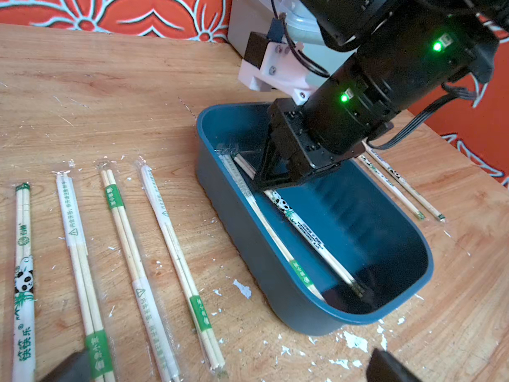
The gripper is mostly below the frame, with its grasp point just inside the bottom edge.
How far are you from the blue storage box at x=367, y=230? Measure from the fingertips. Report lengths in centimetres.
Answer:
26.2
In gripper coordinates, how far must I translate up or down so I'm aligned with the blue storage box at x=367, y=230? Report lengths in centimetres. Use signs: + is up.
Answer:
-7.1
